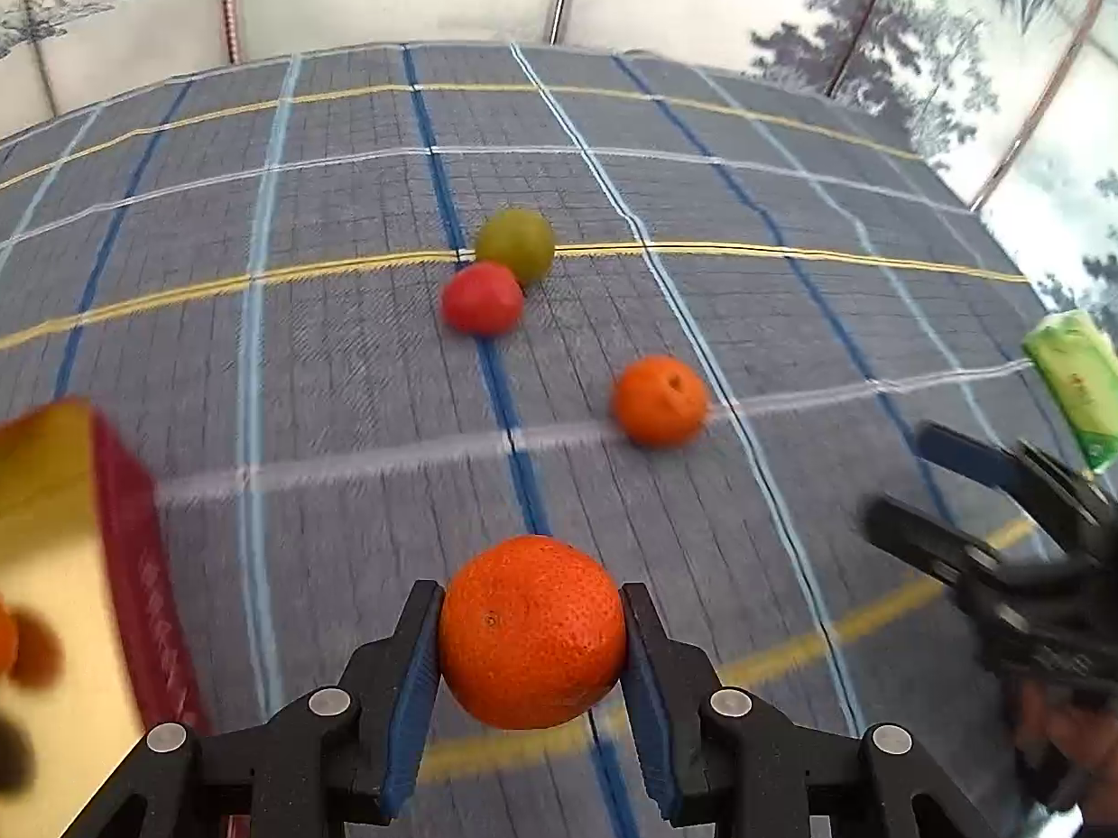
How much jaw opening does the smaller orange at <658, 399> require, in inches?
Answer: 1.6 in
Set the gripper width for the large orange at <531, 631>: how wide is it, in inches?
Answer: 1.4 in
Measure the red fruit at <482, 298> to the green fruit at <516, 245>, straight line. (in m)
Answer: 0.035 m
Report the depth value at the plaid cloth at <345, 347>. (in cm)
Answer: 22.9 cm
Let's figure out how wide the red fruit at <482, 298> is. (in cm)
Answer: 3.6 cm
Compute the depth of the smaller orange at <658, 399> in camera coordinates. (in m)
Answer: 0.206 m
